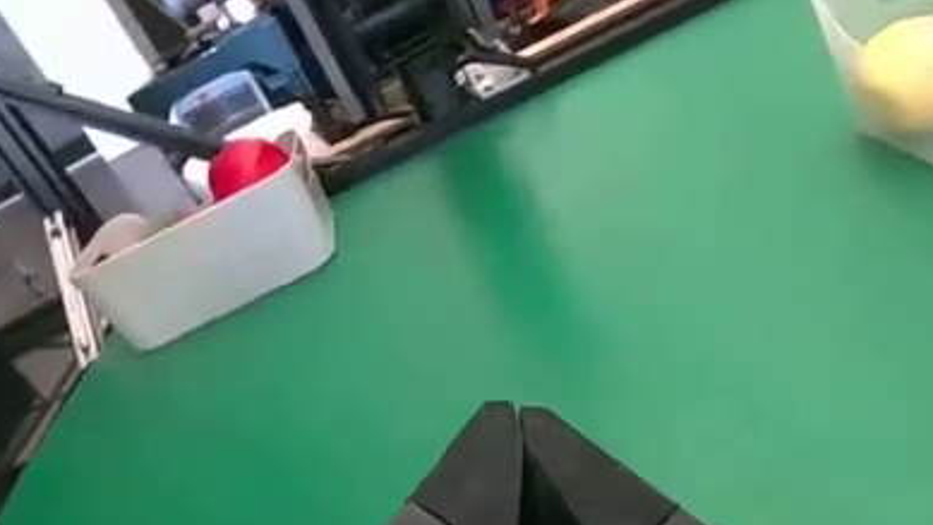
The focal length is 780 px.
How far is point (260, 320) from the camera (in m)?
0.569
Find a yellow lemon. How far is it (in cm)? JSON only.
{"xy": [917, 65], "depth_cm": 33.4}
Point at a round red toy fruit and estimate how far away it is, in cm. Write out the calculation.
Position in the image: (250, 159)
Edges: (209, 178), (278, 144)
Size in the image = √((278 − 209)² + (178 − 144)²) = 77 px
True size ≈ 5.7 cm
Distance = focal length × true size / size in the image = 780 × 5.7 / 77 = 57.7 cm
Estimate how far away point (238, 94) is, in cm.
263.6
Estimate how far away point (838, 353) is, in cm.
29.0
